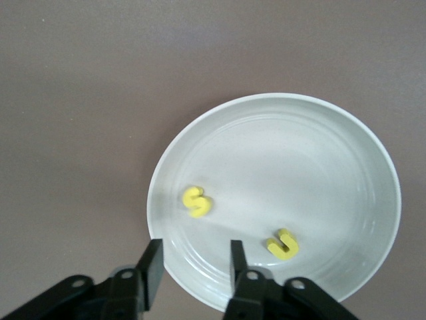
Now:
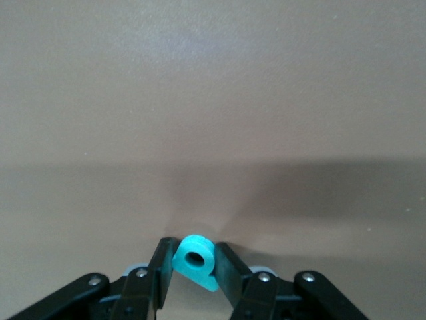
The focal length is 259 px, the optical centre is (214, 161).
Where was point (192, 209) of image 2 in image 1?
out of view
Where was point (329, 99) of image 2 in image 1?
[31, 194]
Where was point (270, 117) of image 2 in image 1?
[3, 191]
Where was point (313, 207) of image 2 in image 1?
[20, 240]
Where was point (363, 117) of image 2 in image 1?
[46, 207]
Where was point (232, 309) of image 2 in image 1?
on the gripper
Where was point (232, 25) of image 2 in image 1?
out of view
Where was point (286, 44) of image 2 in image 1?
[13, 161]
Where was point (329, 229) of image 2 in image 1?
[27, 252]
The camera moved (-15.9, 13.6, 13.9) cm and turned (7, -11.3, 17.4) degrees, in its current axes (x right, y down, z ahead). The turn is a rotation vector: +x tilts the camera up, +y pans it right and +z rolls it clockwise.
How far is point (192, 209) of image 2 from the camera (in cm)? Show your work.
Match in image 1: out of view, so can't triangulate
Depth by eye ~ 15.0 cm
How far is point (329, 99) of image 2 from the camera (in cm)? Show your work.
Match in image 1: (31, 194)
Lens distortion: small
With the camera's turn undone = (31, 194) rotated by (-7, 11.3, -17.4) degrees = (115, 264)
Disparity in x = 115 - 329 = -214 px
Pixels from centre = 115 - 214 = -99 px
Depth = (focal length * move right - pixels from centre * move ahead) / disparity = (259 * (-15.9) - (-99) * 13.9) / (-214) = (-4118.1 - (-1376.1)) / (-214) = -2742 / (-214) = 12.8 cm
